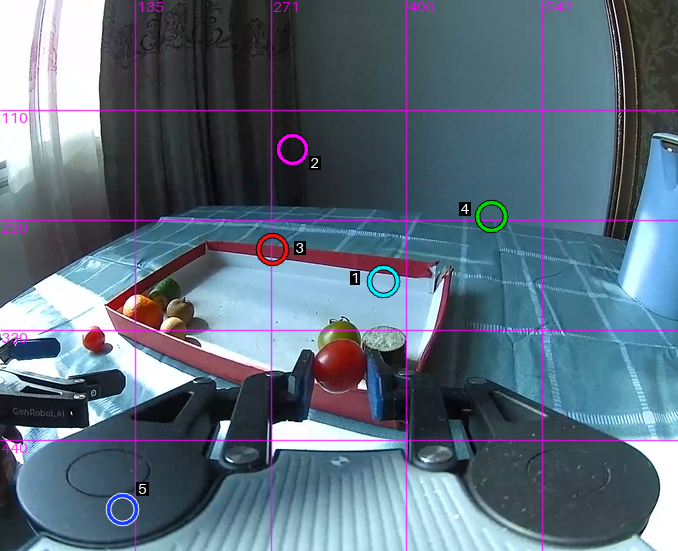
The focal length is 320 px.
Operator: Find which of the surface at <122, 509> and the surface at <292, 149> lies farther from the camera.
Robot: the surface at <292, 149>
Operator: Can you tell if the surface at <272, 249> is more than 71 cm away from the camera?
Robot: no
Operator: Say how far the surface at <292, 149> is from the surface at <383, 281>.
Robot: 115.7 cm
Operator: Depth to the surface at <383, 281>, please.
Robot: 35.8 cm
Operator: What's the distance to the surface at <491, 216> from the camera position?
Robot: 102.7 cm
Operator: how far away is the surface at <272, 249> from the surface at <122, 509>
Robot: 37.8 cm
